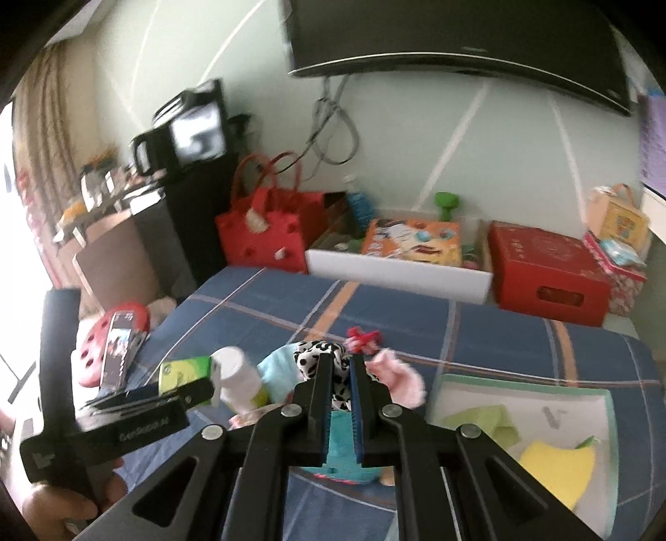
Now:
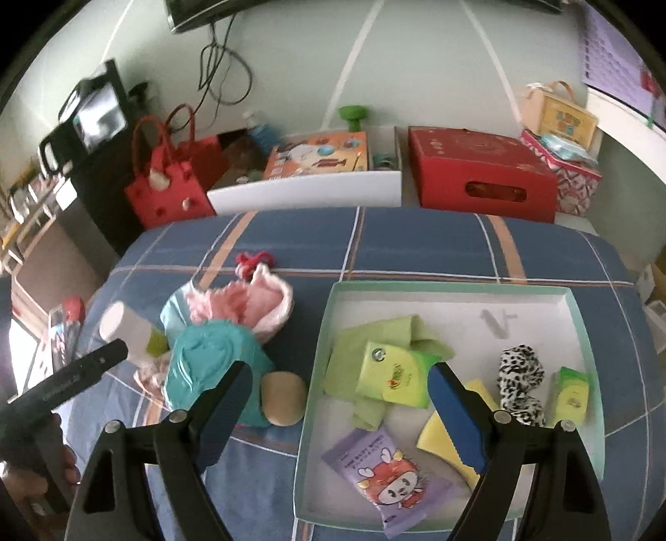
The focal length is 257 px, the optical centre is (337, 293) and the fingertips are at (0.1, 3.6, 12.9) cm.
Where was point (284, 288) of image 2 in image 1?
[417, 375]
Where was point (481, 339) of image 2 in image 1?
[541, 428]
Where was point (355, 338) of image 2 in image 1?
[453, 420]
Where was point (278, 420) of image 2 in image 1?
[388, 482]
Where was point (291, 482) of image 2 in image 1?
[383, 530]
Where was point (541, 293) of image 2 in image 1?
[587, 394]
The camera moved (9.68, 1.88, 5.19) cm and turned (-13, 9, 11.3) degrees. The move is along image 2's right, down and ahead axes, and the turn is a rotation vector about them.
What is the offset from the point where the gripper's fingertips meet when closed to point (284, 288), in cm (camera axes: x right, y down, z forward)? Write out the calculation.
In image 1: (417, 375)
Lens distortion: too large to triangulate
Depth by eye ≈ 22.1 cm
Right of the camera = (x - centre x) * depth / focal length = (284 - 337) * 22.1 / 257 = -4.6 cm
Down from the camera = (y - centre y) * depth / focal length = (288 - 293) * 22.1 / 257 = -0.4 cm
From the fingertips = (right, down, depth) - fingertips = (-4.6, -0.4, 22.1) - (0.1, 3.6, 12.9) = (-4.7, -4.0, 9.2) cm
Between the fingers? no
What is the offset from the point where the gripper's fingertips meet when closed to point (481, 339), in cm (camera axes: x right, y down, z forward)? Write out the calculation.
In image 1: (541, 428)
Lens distortion: too large to triangulate
Depth by eye ≈ 23.3 cm
Right of the camera ≈ 14.9 cm
Down from the camera ≈ 4.7 cm
From the fingertips = (right, down, depth) - fingertips = (14.9, 4.7, 23.3) - (0.1, 3.6, 12.9) = (14.8, 1.1, 10.4) cm
Between the fingers? no
